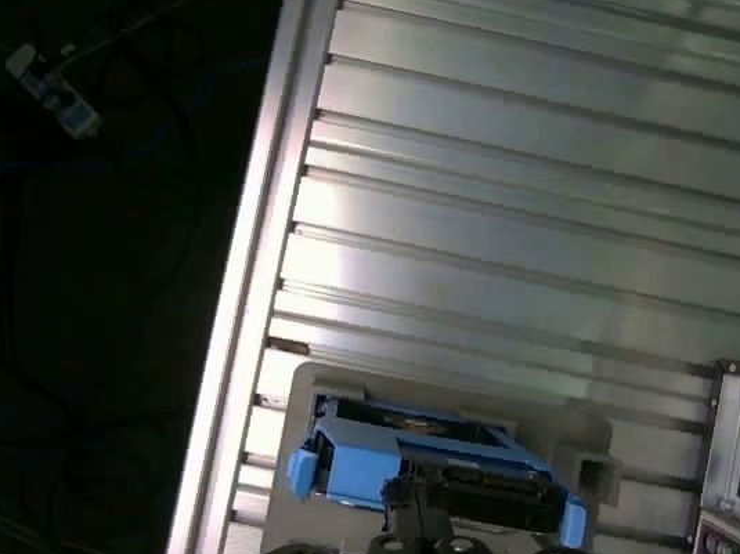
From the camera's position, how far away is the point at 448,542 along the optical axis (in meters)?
0.12

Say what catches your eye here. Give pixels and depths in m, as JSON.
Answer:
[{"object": "disk", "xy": [441, 448], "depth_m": 0.240}]

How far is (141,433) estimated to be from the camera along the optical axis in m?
1.17

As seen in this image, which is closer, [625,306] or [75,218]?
[625,306]

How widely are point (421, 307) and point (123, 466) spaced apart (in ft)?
3.44

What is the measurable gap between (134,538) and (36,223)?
718mm

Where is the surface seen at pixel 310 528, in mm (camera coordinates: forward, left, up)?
(349, 39, -164)

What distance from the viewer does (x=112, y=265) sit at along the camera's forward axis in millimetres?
1187

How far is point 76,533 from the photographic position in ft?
3.78

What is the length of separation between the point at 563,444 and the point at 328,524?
165mm

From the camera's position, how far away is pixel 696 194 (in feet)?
1.26

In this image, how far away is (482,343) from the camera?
37.1 cm

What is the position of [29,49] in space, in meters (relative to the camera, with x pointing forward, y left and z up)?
(1.198, 0.738, 0.495)

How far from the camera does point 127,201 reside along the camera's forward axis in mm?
1199

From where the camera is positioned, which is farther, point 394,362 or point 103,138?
point 103,138

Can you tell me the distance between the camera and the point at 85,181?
47.11 inches

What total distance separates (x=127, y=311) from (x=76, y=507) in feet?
1.45
